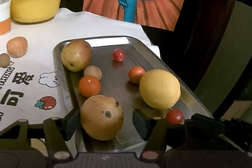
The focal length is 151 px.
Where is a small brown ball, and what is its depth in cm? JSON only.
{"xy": [3, 60], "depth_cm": 23.1}
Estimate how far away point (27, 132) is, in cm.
8.1
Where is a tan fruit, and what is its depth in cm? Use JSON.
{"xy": [17, 46], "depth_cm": 25.1}
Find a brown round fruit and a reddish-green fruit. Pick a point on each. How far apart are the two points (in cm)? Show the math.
Brown round fruit: at (101, 117), depth: about 13.6 cm
Reddish-green fruit: at (76, 54), depth: about 23.7 cm
Gap in the image plane: about 8.3 cm
Depth gap = 23.7 - 13.6 = 10.1 cm
Distance = sqrt(gap in the image plane^2 + depth gap^2) = sqrt(8.3^2 + 10.1^2) = 13.1 cm
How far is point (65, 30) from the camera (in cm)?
40.8
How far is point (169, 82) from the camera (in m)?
0.19
